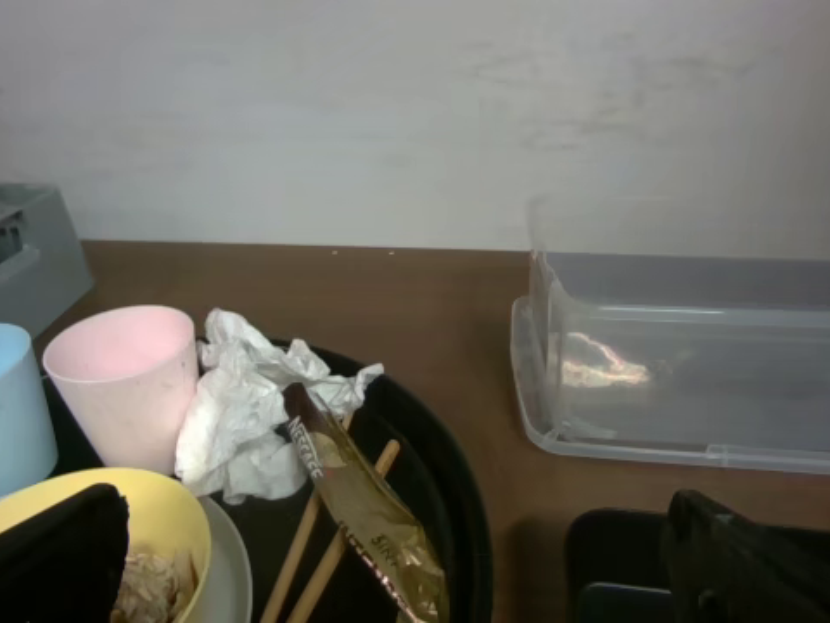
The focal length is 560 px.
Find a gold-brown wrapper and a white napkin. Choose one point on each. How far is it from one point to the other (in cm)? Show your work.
Gold-brown wrapper: pixel (386, 535), depth ≈ 26.2 cm
White napkin: pixel (236, 457), depth ≈ 31.3 cm
Offset across the image ≈ 8.8 cm
Depth offset = 31.3 − 26.2 = 5.1 cm
Straight-line distance = √(offset across the image² + depth offset²) = √(8.8² + 5.1²) = 10.2 cm
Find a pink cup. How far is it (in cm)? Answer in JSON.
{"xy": [121, 357], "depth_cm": 33.5}
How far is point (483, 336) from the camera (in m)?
0.47
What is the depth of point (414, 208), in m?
0.61
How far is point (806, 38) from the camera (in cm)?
48.3
